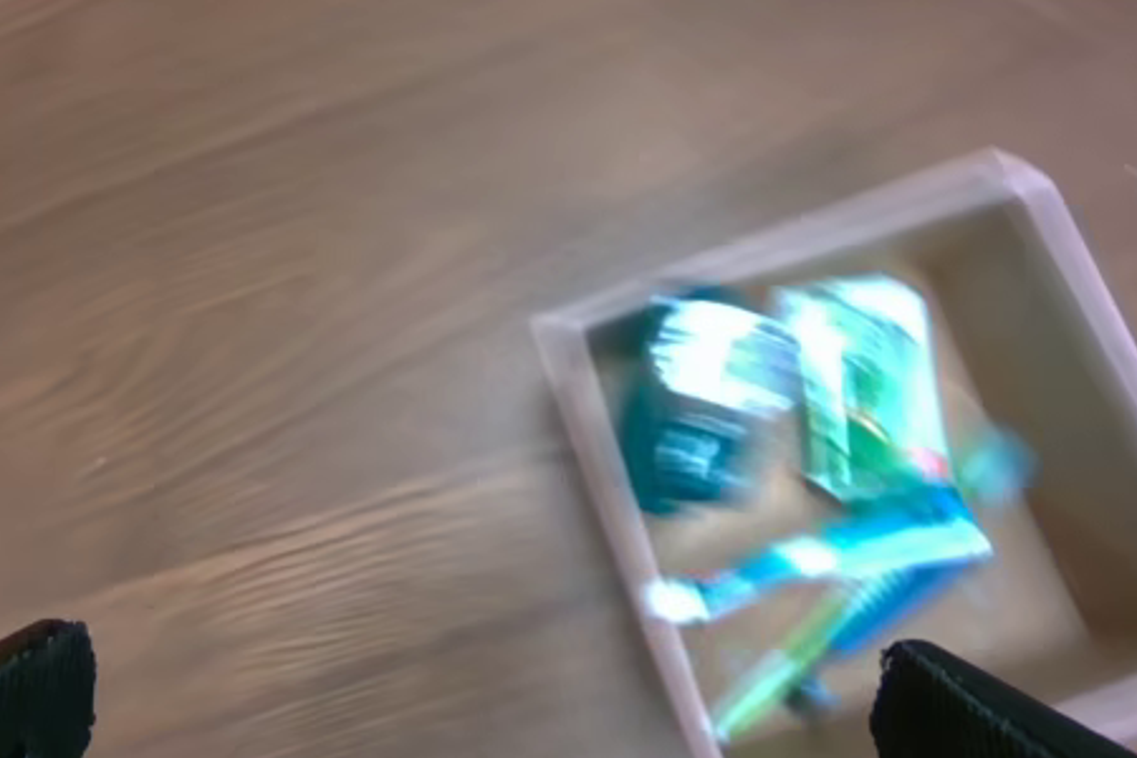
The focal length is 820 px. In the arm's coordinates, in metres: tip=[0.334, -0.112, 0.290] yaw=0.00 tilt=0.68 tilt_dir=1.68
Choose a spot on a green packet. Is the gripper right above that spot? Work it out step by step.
Green packet: pixel (857, 322)
Spot straight below the gripper: (528, 590)
Error right in the picture ~ 0.148 m
Error up in the picture ~ 0.119 m
Picture right, in the arm's axes = (cos(yaw), sin(yaw)) = (cos(0.00), sin(0.00)) = (1.000, 0.000)
Picture up, in the arm's axes = (-sin(yaw), cos(yaw)) = (0.000, 1.000)
Move = error right * picture right + error up * picture up = 0.148 * (1.000, 0.000) + 0.119 * (0.000, 1.000) = (0.148, 0.119) m
Target = tip + move = (0.334, -0.112) + (0.148, 0.119) = (0.482, 0.007) m
Length of the move = sqrt(0.148**2 + 0.119**2) = 0.190 m
Lined up (within 0.02 m)? 0.190 >= 0.02, so no
